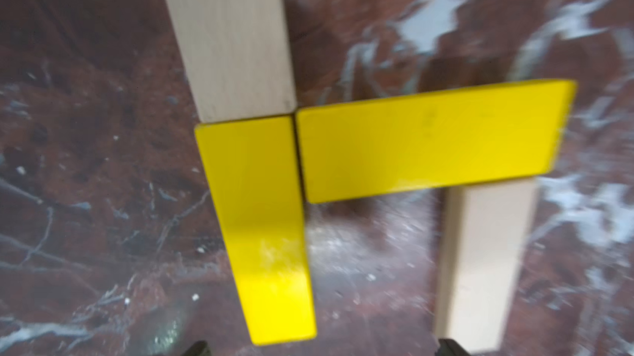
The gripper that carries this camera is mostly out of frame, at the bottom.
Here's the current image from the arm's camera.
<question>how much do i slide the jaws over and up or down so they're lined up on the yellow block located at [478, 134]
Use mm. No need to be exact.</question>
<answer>52 mm to the right, then 70 mm up.</answer>
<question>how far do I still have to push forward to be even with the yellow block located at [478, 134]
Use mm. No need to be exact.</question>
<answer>26 mm.</answer>
